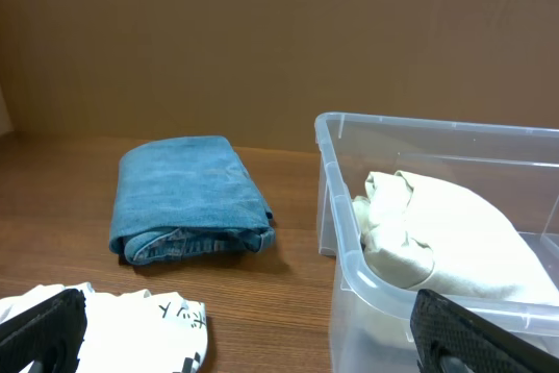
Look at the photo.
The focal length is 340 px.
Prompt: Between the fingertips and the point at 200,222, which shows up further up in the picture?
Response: the point at 200,222

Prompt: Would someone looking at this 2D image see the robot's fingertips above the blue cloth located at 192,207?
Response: no

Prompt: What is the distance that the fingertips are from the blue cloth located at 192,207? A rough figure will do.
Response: ~270 mm

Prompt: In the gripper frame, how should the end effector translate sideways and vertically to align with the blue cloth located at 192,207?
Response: 63 mm left / 106 mm down

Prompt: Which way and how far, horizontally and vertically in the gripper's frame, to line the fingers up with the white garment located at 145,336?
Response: 77 mm left / 132 mm down

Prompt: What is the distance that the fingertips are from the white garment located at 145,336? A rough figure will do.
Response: ~182 mm

